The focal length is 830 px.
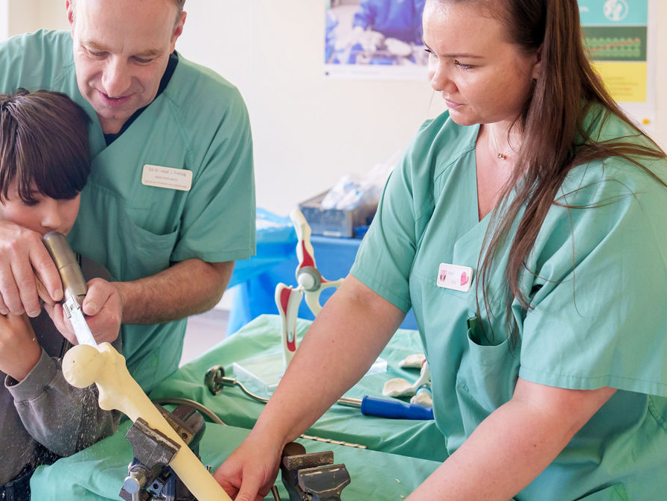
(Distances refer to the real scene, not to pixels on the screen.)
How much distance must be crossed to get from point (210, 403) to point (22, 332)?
47 cm

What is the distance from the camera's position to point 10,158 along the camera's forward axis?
129cm

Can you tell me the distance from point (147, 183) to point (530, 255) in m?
0.71

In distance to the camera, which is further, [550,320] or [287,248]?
[287,248]

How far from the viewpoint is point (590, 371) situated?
1019 millimetres

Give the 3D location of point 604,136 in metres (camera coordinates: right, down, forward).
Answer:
(0.35, -0.15, 1.13)

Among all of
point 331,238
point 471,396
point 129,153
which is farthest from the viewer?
point 331,238

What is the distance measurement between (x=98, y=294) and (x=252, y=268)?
201 centimetres

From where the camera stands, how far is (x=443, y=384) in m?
1.29

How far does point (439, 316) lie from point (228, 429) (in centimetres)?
40

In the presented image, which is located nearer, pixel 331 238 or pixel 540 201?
pixel 540 201

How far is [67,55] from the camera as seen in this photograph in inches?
59.4

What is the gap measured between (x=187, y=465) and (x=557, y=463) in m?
0.49

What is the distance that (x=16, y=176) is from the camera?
1.29 m

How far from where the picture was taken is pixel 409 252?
4.40 ft

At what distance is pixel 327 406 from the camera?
1.32 m

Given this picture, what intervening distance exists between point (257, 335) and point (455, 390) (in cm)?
82

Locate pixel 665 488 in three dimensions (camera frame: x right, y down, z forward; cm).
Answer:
(42, 31, 113)

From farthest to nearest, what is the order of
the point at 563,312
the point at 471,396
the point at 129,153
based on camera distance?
1. the point at 129,153
2. the point at 471,396
3. the point at 563,312

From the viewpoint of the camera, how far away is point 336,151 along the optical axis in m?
4.57

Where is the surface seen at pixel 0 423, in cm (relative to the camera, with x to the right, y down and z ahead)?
(-51, 27, 125)

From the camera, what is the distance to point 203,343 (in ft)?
14.5
